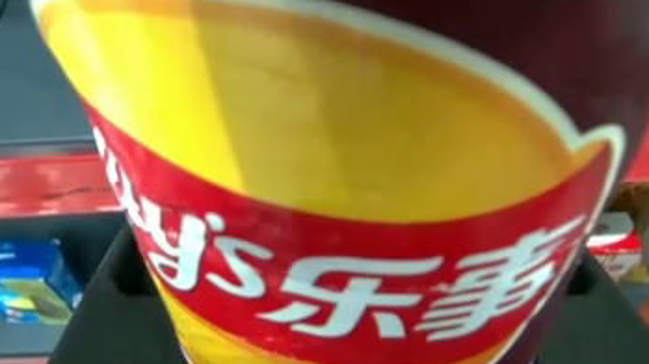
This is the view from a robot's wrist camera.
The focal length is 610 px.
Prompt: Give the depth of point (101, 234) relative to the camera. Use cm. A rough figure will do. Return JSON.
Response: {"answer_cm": 70}

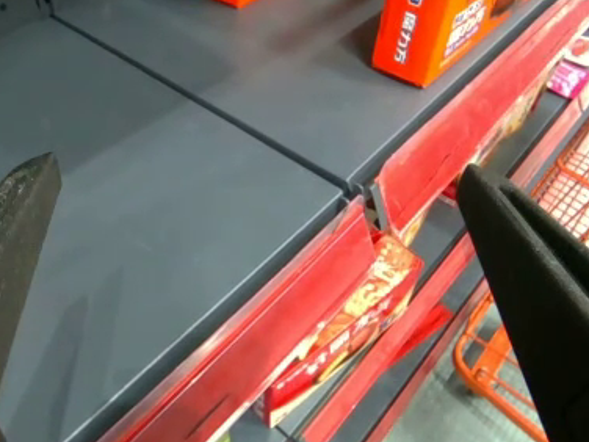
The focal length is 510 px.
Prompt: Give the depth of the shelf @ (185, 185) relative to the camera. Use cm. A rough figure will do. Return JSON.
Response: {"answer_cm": 26}

